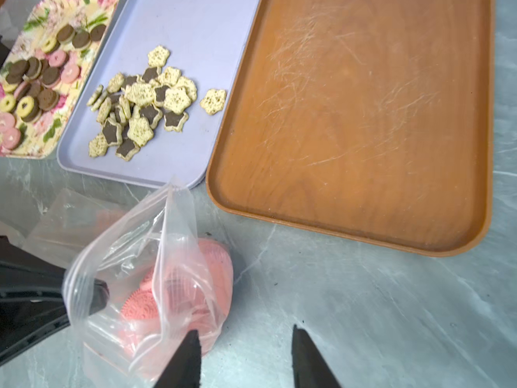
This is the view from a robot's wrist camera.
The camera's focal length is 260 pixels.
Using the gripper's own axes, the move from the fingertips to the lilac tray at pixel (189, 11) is 8.4 cm to the left, 13.8 cm up and 36.6 cm forward.
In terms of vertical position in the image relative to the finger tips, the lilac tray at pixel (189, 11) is further up.
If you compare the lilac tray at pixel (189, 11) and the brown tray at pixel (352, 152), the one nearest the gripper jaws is the brown tray.
